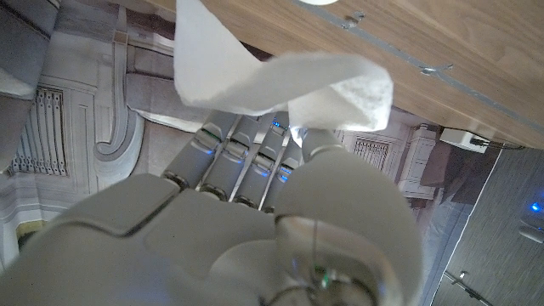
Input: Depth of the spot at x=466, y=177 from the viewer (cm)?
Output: 79.2
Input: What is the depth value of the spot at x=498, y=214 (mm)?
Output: 930
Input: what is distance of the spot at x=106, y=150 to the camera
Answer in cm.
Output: 48.7
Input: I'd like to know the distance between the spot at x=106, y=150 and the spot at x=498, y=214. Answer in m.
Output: 1.620
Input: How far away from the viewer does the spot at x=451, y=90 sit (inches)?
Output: 14.5
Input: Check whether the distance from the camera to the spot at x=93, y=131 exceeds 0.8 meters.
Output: nope
